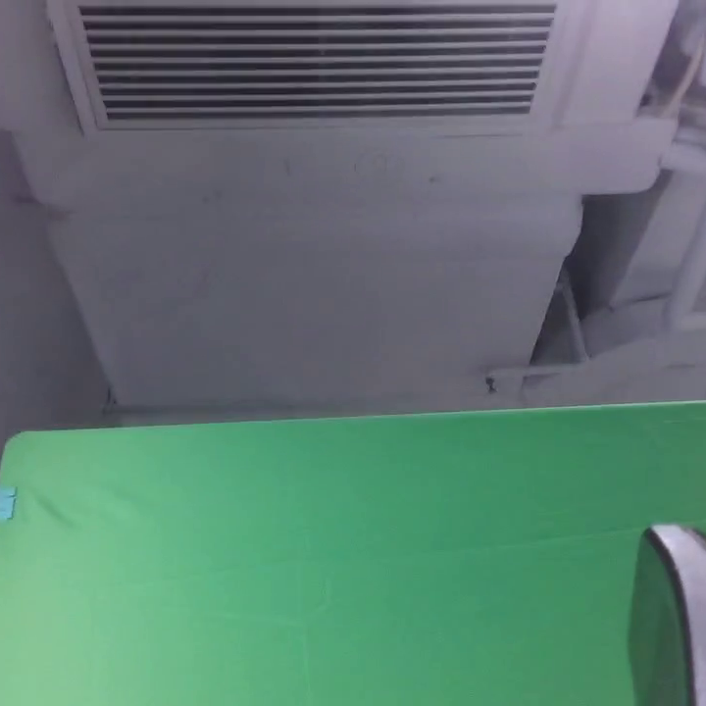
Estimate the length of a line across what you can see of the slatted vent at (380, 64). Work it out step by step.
Physical size: about 47.9 cm
Opposite edges: (91, 66), (541, 64)
Apparent size = sqrt((541 - 91)^2 + (66 - 64)^2) = 450 px
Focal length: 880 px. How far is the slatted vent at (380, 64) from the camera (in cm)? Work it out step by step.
Depth = focal length * physical size / apparent size = 880 * 47.9 / 450 = 93.7 cm
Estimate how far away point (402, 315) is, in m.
1.285
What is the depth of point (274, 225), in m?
1.125
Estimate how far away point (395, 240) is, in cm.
116.5
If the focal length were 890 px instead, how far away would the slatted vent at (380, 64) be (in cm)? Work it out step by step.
Depth = focal length * physical size / apparent size = 890 * 47.9 / 450 = 94.7 cm
